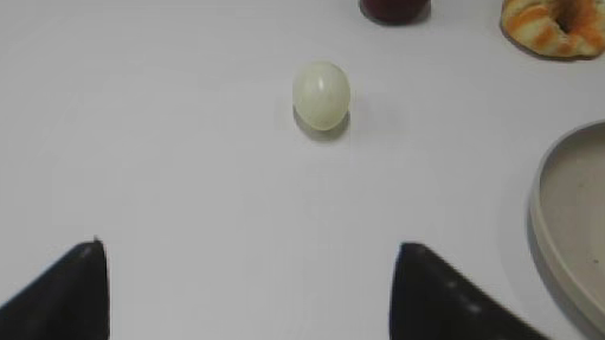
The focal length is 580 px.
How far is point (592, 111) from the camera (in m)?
0.480
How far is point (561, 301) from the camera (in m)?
0.364
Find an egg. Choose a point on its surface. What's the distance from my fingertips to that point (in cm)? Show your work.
Where the fingertips would meet: pixel (246, 283), depth ≈ 12.0 cm
Egg: pixel (321, 83), depth ≈ 44.5 cm
Forward = object depth − fingertip depth = 44.5 − 12.0 = 32.5 cm
Right of the fingertips ≈ 6.3 cm
Down from the fingertips ≈ -6.7 cm
Total distance = √(forward² + right² + down²) = √(32.5² + 6.3² + (-6.7)²) = 33.8 cm
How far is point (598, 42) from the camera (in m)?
0.528
